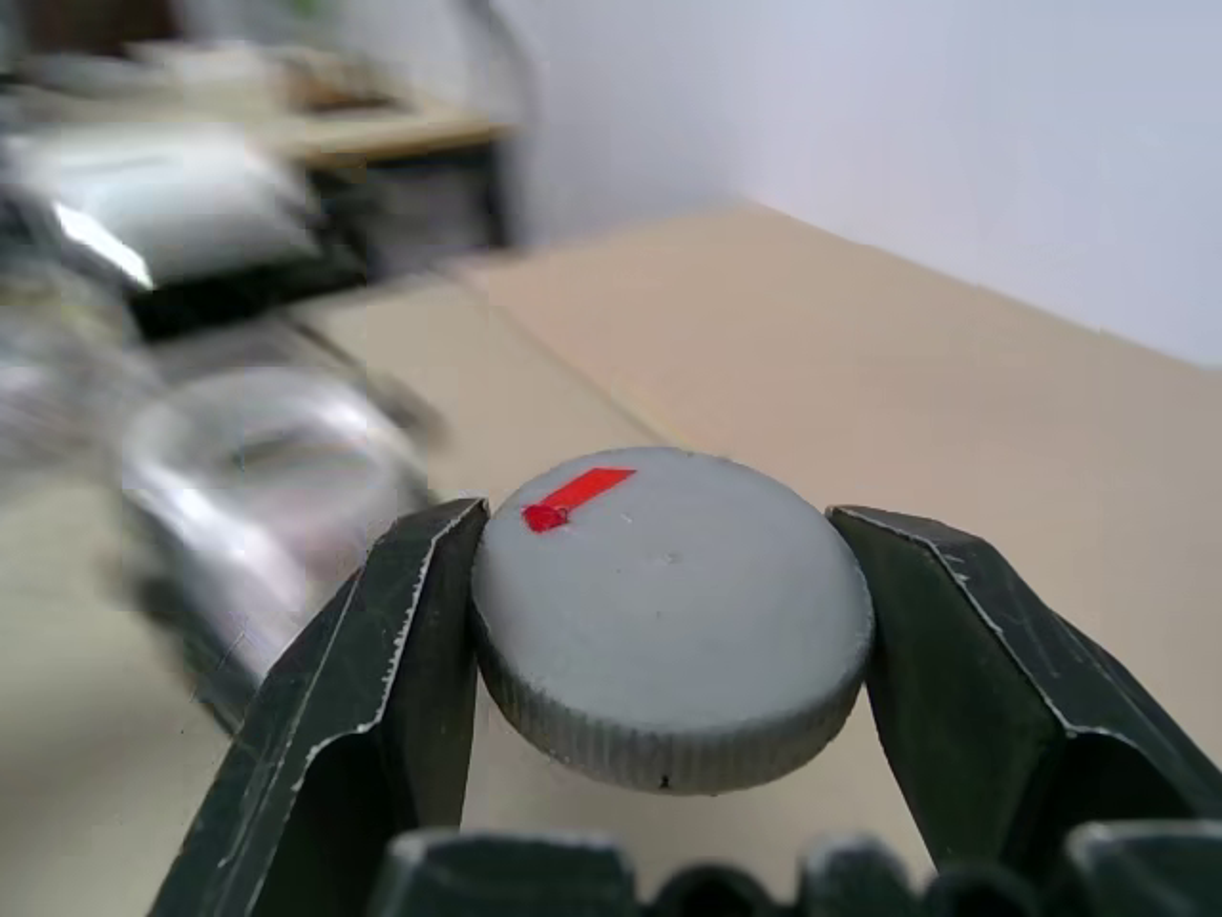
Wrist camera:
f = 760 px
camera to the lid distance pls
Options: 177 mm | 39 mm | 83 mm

83 mm

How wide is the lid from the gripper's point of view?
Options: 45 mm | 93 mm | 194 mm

45 mm

